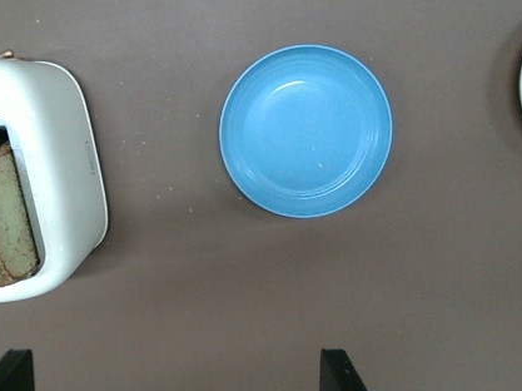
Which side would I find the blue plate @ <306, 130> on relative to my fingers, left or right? Right.
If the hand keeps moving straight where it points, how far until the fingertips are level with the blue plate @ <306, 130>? 41.8 cm.
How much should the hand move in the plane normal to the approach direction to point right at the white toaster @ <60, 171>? 12.7 cm left and 4.1 cm up.
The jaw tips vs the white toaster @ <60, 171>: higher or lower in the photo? Lower.
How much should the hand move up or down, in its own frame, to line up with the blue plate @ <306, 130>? 7.9 cm up.
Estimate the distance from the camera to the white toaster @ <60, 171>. 44.7 cm.
